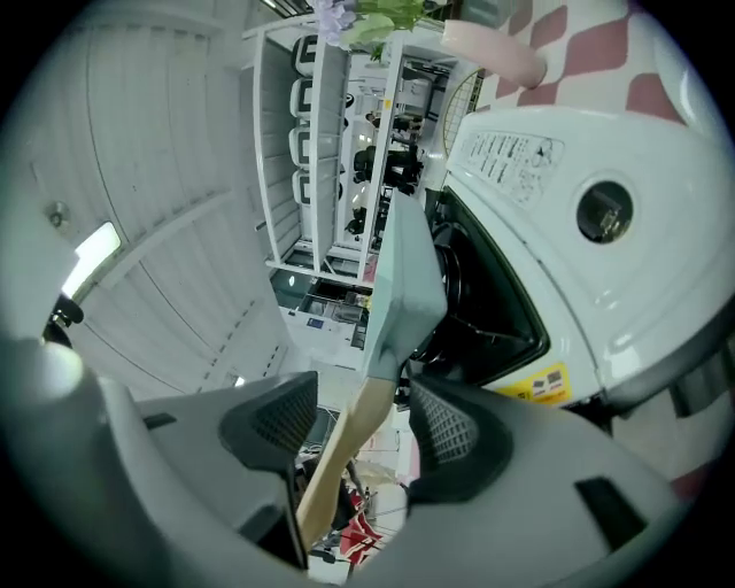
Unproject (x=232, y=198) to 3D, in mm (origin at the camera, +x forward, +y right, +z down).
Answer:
(1635, -1605, -1132)

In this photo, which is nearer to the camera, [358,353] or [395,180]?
[395,180]

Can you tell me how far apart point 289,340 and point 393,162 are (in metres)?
4.600

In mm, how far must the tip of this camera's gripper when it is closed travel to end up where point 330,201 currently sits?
1706

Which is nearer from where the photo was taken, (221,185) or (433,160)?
(433,160)

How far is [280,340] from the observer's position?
4.115 metres

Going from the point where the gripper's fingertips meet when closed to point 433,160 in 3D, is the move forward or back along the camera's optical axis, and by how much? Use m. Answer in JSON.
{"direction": "forward", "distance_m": 0.865}

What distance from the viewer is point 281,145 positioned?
107.2 cm

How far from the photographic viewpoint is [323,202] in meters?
1.320

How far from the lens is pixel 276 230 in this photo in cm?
143.1

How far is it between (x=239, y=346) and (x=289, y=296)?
312.0 centimetres

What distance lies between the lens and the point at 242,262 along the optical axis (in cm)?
227.5

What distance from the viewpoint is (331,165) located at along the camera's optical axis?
1260mm

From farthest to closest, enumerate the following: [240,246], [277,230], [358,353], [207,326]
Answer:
1. [358,353]
2. [240,246]
3. [207,326]
4. [277,230]

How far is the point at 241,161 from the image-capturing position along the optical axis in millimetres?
1511

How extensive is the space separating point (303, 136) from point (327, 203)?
2.009ft

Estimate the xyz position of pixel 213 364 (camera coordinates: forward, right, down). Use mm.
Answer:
(1938, -2225, 1045)

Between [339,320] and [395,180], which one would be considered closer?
[395,180]

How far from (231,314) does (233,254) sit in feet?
2.993

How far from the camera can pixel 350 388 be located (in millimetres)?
3896

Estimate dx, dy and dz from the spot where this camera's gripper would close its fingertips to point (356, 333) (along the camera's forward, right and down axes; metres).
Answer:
(4.704, -0.280, 1.098)

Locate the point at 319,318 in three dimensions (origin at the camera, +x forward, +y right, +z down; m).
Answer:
(5.025, -1.385, 0.772)

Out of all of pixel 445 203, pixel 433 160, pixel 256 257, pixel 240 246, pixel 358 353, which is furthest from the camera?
pixel 358 353

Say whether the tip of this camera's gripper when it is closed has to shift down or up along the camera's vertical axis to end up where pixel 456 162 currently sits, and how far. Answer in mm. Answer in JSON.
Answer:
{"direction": "up", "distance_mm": 203}

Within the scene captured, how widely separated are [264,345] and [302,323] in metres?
1.593

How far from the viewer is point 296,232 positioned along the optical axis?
1.862 meters

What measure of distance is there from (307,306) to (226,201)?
4096mm
